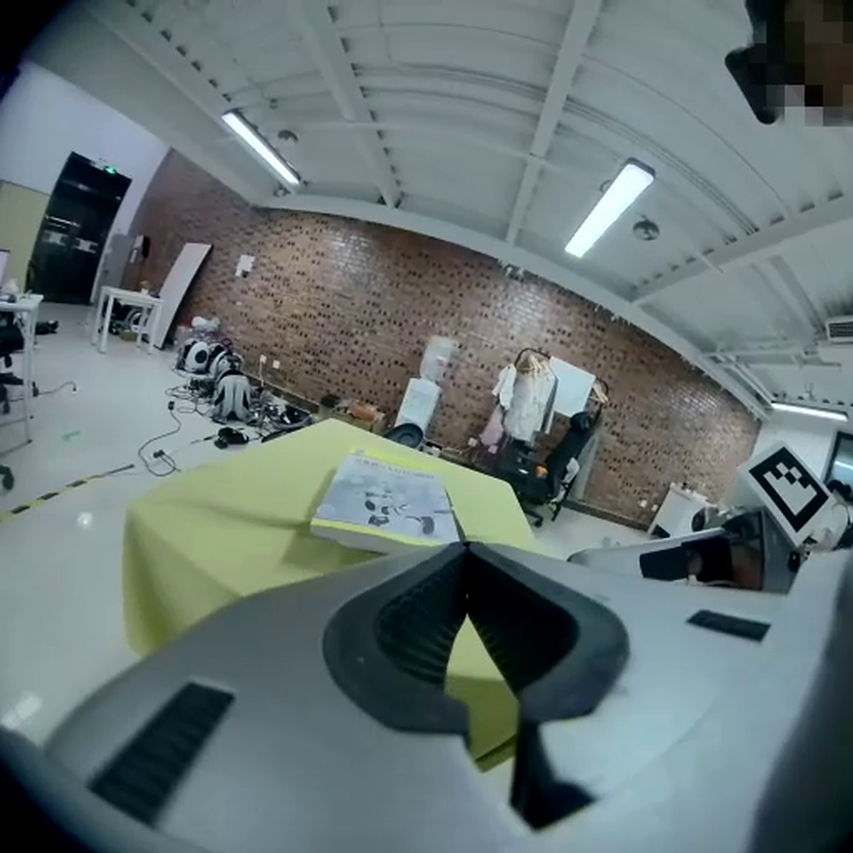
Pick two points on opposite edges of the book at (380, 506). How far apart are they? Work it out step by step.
Real size ~ 20.7 cm
Edge pixels: (327, 491), (462, 531)
Size in pixels = sqrt((462 - 327)**2 + (531 - 491)**2) = 141 px
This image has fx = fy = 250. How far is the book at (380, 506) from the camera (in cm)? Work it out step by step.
Distance from the camera = focal length * real size / size in pixels = 250 * 20.7 / 141 = 36.7 cm
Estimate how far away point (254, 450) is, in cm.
40.1
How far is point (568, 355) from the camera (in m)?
2.768
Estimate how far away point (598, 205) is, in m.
1.313
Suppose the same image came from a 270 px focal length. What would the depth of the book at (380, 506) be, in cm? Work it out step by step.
Distance from the camera = focal length * real size / size in pixels = 270 * 20.7 / 141 = 39.6 cm
